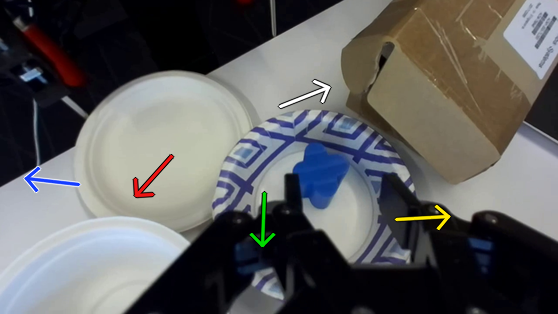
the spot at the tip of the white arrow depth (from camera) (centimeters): 31.9
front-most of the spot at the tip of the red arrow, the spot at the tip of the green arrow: spot at the tip of the green arrow
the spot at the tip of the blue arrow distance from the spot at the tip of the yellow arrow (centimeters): 32.8
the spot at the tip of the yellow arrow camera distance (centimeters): 12.1
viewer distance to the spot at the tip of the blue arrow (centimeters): 28.1
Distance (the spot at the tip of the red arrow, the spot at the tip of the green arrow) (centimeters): 19.2
